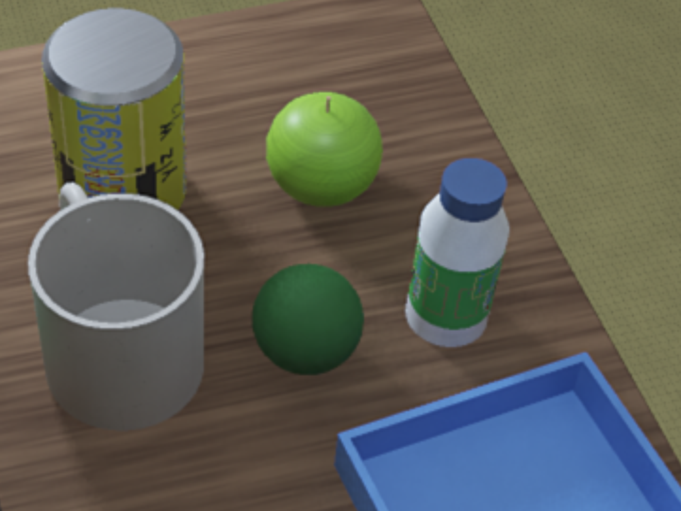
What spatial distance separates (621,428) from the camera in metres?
0.68

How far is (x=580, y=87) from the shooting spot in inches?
78.09

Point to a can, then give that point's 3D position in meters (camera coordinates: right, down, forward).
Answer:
[117, 106], at (-0.112, -0.075, 0.685)

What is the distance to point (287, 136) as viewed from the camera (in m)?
0.76

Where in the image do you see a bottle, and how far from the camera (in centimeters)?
(459, 255), 67.9 centimeters

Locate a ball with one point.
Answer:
[308, 319]

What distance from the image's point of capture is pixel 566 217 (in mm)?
1823

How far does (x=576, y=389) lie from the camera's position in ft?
2.35

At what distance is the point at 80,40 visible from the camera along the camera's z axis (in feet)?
2.32
